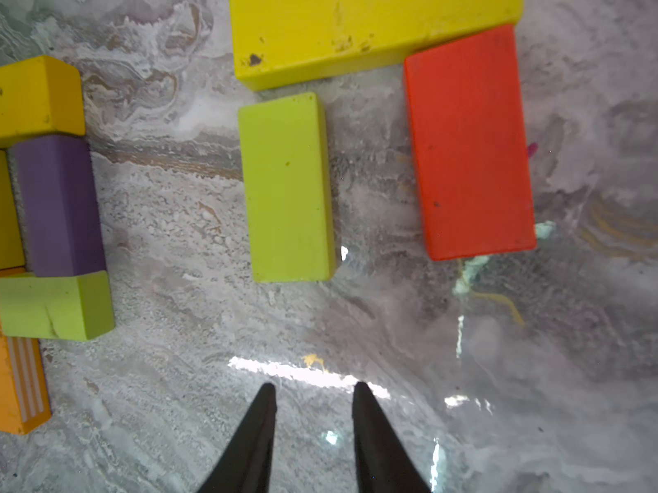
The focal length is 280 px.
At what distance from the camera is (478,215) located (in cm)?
8.6

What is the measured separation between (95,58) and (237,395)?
0.163 m

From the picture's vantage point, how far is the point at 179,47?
0.373 ft

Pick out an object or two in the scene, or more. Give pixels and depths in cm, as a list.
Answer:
- red block (470, 144): 8.4 cm
- lime block (287, 188): 9.7 cm
- long yellow block (368, 29): 8.6 cm

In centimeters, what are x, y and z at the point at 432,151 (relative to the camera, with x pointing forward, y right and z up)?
(8.6, 3.1, 2.7)

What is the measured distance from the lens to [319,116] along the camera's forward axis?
9.5 cm

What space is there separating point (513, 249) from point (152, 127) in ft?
0.488

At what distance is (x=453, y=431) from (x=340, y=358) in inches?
1.94

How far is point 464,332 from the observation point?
10.6cm

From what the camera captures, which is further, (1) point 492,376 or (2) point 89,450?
(2) point 89,450

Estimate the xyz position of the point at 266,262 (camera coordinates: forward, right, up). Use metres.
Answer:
(0.102, -0.023, -0.005)

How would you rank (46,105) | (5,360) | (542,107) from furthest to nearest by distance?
(5,360), (46,105), (542,107)

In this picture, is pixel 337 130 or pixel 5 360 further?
pixel 5 360

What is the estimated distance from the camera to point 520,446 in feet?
0.352

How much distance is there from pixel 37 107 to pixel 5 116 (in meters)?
0.022

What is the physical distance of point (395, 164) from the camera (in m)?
0.103

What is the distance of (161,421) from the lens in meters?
0.141

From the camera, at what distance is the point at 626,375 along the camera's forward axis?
0.098 metres
